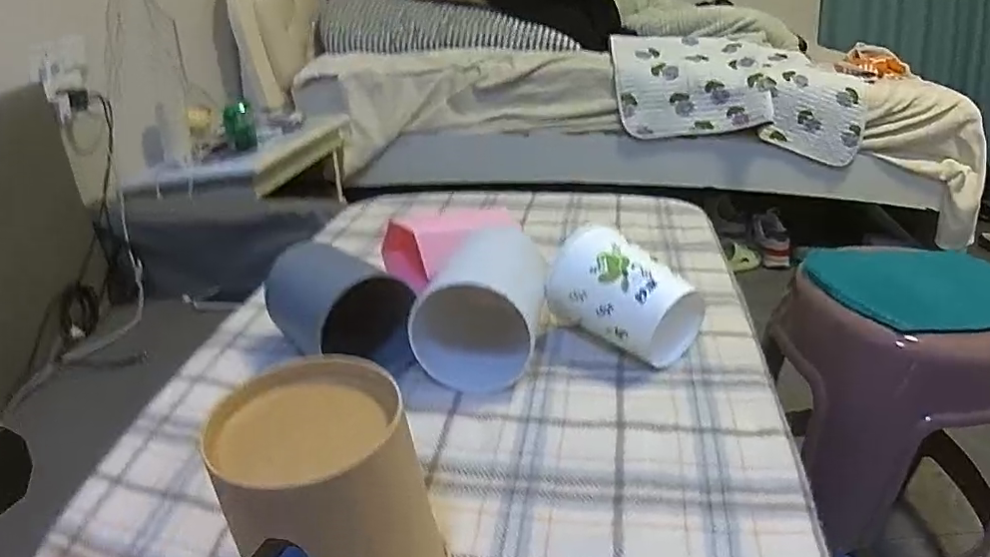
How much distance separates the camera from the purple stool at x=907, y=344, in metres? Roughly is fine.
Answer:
Around 0.51 m
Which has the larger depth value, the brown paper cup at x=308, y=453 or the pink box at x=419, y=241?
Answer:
The pink box
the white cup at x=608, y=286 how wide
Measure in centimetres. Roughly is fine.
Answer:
Around 6 cm
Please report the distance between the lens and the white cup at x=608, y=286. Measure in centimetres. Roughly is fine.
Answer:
Around 36 cm
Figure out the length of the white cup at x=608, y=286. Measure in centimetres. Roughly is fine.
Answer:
Around 10 cm
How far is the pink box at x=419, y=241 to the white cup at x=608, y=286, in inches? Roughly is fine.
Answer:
Around 6 in
